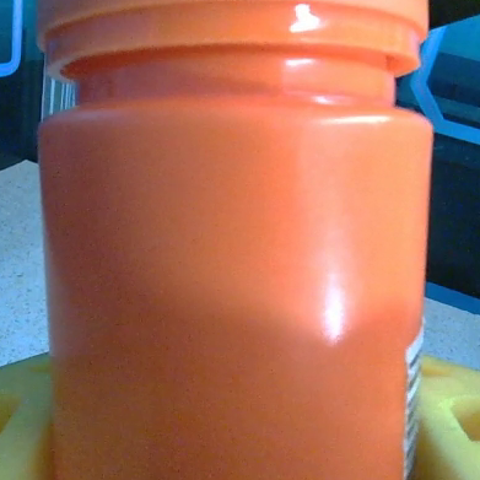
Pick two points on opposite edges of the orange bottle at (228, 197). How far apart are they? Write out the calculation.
Real span ≈ 4.3 cm
Endpoints: (43, 197), (427, 197)
Span in pixels = 427 - 43 = 384 px
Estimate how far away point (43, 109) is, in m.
0.735
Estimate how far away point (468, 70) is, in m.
0.576
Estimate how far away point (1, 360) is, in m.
0.393
